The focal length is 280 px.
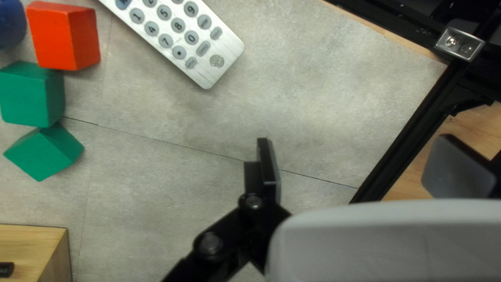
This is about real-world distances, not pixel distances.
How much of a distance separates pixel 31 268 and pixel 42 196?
69 millimetres

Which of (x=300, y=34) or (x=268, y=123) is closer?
(x=300, y=34)

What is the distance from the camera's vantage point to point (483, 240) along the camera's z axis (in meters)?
0.069

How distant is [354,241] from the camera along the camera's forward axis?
7.2cm

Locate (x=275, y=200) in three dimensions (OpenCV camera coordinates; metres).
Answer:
(0.011, 0.023, 0.115)

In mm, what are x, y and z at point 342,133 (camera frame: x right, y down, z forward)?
(98, -10, 292)

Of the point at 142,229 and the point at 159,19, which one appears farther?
the point at 142,229

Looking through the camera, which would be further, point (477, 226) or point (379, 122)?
point (379, 122)

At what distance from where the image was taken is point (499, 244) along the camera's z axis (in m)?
0.068

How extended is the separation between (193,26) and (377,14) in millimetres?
149

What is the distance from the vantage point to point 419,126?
11.18 inches

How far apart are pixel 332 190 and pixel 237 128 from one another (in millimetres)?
144

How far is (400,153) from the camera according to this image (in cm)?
30.1

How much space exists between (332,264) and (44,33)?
0.219m

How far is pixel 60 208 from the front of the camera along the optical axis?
0.301 m

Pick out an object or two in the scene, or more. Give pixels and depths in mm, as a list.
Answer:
- remote (174,33): 204 mm

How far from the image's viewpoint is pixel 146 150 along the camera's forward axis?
0.276 metres

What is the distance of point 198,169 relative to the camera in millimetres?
296
